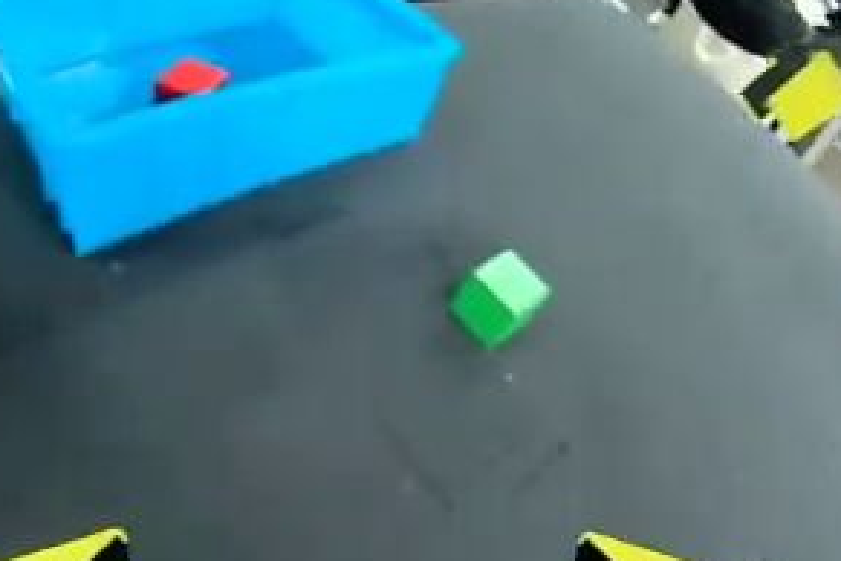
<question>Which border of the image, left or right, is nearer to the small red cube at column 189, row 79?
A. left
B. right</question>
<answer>A. left</answer>
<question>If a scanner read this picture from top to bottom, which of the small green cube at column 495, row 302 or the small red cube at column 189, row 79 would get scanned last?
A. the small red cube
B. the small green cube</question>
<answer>B. the small green cube</answer>
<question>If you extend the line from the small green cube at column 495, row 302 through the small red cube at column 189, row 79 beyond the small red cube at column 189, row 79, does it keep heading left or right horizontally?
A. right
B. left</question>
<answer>B. left</answer>
